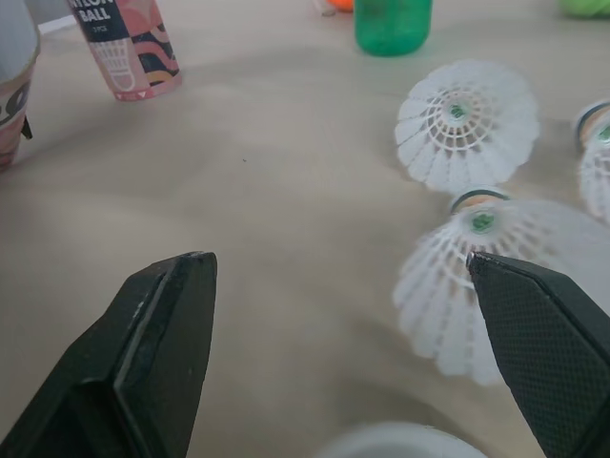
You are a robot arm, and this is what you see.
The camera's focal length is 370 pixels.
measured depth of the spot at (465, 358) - 122 millimetres
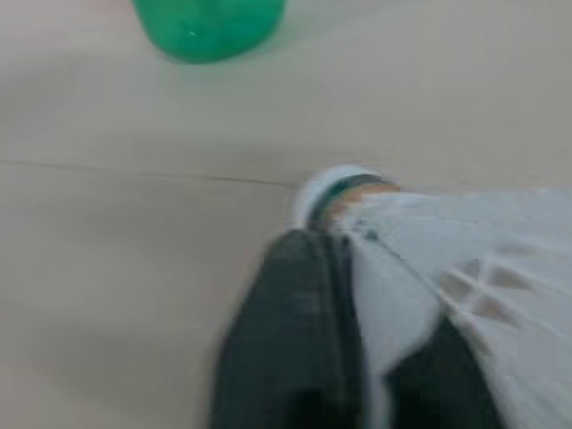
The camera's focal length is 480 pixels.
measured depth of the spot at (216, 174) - 160 millimetres
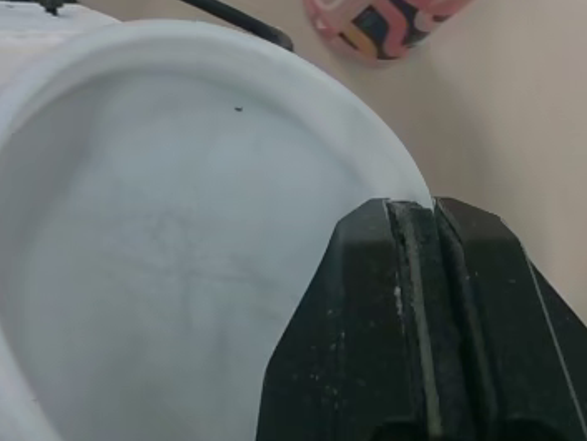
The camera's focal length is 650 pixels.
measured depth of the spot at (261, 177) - 109 millimetres
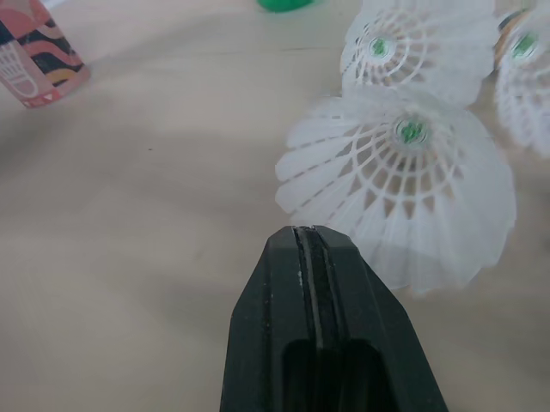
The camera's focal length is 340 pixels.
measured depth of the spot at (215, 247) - 136 millimetres
